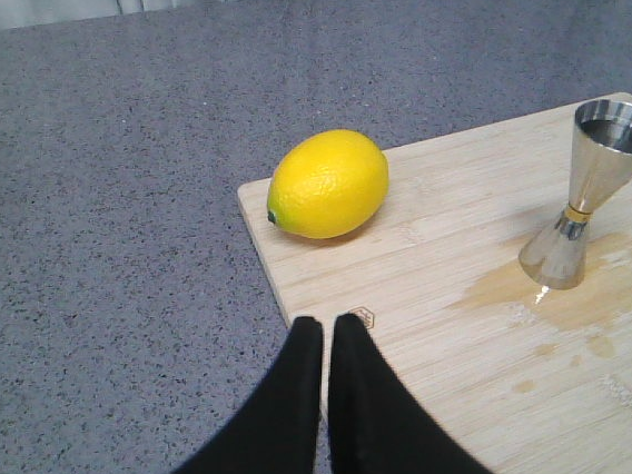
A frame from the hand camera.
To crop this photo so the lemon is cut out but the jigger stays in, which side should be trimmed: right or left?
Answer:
left
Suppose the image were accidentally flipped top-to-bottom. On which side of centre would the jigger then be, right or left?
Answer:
right
